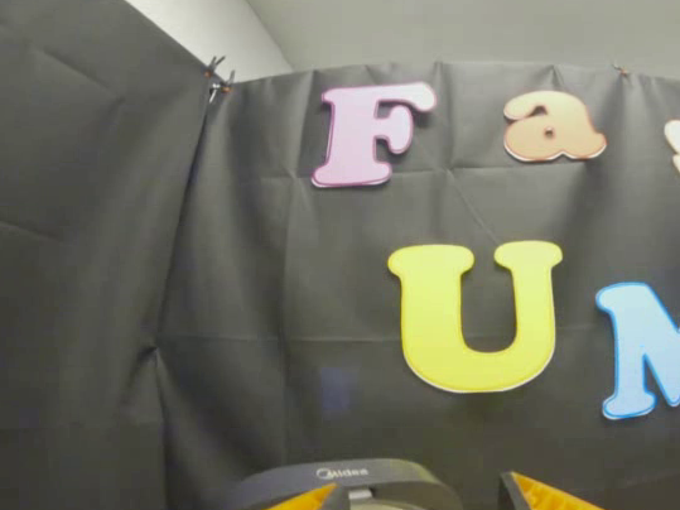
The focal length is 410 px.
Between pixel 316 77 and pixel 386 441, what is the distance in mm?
1062

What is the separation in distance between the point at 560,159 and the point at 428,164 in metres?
0.31

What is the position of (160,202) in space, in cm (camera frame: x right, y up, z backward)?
(-44.7, 14.9, -92.0)

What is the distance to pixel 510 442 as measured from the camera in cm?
63.4

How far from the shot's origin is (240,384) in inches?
30.55

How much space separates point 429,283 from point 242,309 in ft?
1.29

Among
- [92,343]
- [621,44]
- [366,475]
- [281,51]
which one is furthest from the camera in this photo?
[281,51]

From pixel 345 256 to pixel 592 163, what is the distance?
61.9cm

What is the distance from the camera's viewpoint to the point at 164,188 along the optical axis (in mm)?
936

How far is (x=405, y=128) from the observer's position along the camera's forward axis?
0.92 meters

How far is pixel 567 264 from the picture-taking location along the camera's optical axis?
2.366 ft

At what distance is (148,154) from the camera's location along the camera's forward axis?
0.90 meters

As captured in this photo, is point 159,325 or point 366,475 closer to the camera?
point 366,475

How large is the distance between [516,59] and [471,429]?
250.7cm

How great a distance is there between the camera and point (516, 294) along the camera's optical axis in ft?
2.33

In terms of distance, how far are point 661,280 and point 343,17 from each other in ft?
7.71

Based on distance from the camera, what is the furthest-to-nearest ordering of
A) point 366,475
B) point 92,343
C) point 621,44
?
point 621,44 → point 92,343 → point 366,475

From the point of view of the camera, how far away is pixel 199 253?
901 millimetres

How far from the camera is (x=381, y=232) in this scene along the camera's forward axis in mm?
838

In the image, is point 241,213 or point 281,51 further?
point 281,51

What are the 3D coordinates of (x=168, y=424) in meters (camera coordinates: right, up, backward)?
(-0.403, -0.409, -0.768)

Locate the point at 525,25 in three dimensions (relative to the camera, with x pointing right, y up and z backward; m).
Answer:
(0.978, 1.563, -1.817)

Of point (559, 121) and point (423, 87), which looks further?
point (423, 87)
